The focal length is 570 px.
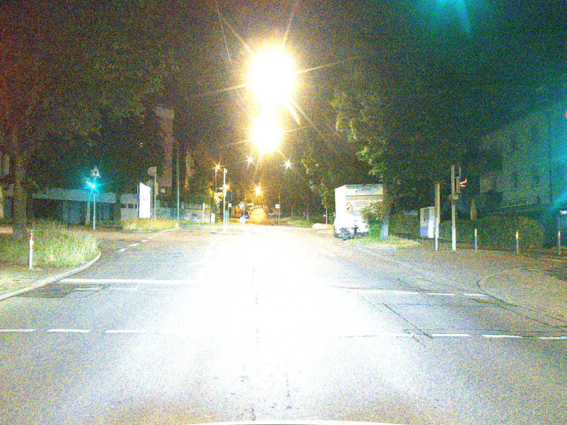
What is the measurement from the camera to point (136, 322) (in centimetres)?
792

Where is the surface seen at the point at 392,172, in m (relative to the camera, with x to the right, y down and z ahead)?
(5.09, -1.80, 26.96)

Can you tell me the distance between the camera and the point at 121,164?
156 feet

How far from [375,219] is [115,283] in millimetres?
19099

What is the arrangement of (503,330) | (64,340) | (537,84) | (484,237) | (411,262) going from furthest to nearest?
(537,84) > (484,237) > (411,262) > (503,330) > (64,340)

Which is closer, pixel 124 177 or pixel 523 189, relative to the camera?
pixel 523 189

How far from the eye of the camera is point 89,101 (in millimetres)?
19942

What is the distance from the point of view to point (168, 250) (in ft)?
71.8

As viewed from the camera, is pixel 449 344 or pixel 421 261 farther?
pixel 421 261

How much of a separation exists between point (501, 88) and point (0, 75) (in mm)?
21568

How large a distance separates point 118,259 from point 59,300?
8.26 metres

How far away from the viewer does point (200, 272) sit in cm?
1459

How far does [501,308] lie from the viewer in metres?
9.66

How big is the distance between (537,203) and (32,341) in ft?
124

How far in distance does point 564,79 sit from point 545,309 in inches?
1261

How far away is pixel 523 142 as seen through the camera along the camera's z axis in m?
40.8

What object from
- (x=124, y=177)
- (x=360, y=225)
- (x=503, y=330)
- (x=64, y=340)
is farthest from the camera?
(x=124, y=177)

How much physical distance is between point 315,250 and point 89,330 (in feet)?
56.3

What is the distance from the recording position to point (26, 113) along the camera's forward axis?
19.1 m

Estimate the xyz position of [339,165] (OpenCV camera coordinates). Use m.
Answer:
(4.14, -3.34, 42.65)

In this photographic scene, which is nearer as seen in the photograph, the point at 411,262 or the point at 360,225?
the point at 411,262

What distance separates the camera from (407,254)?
21.7 m

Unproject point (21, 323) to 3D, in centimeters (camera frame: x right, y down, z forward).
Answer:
(-367, 148, 797)
